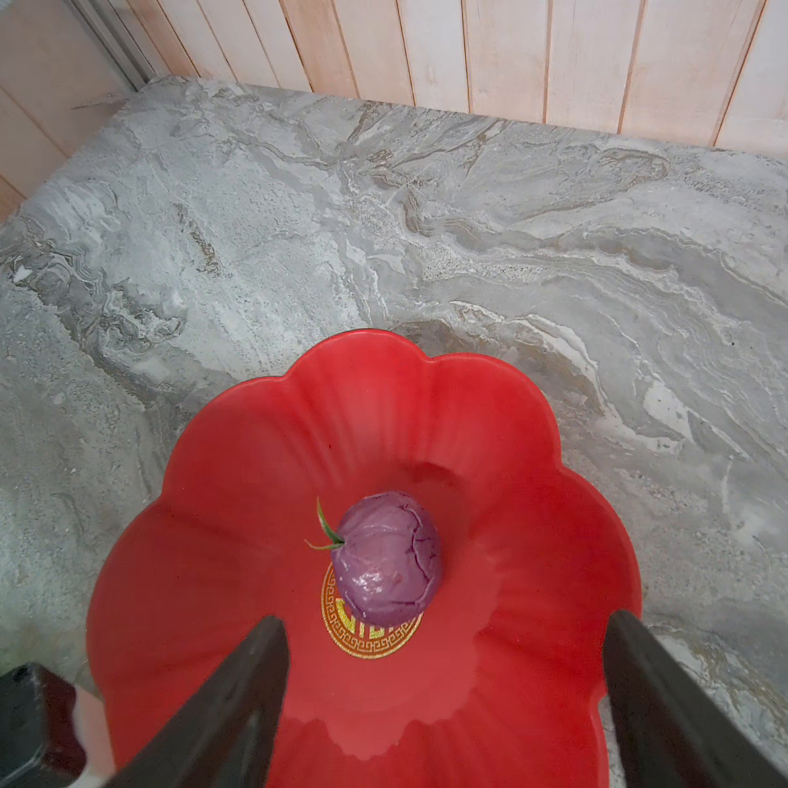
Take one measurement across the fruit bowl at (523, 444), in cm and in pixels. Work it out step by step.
Actual size ~ 25.6 cm
Opposite edges: (107, 558), (635, 558)
Apparent size = 635 - 107 = 528 px
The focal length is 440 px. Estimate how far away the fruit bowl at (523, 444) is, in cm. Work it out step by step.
Depth = focal length * actual size / apparent size = 440 * 25.6 / 528 = 21.3 cm
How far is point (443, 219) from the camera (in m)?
0.360
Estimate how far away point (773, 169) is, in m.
0.320
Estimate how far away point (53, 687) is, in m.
0.145
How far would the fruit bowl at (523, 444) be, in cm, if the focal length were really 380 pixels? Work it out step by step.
Depth = focal length * actual size / apparent size = 380 * 25.6 / 528 = 18.4 cm
